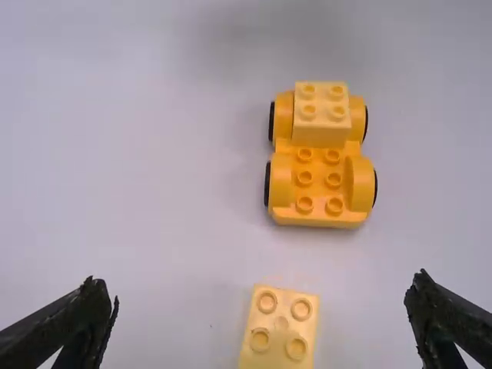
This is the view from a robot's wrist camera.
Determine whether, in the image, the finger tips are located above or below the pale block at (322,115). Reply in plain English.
In the image, the finger tips are below the pale block at (322,115).
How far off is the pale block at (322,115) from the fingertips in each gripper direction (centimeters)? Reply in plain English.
Go 3.9 cm to the right, 3.5 cm up and 9.9 cm forward.
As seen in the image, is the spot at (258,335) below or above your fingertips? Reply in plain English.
The spot at (258,335) appears below the fingertips in the image.
